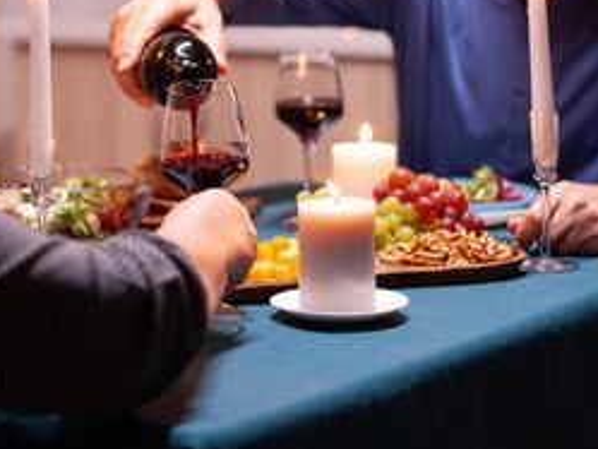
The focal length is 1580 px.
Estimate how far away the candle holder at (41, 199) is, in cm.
165.9
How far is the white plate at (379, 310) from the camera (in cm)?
157.7
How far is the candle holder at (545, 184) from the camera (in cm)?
187.4
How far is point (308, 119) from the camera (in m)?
2.25
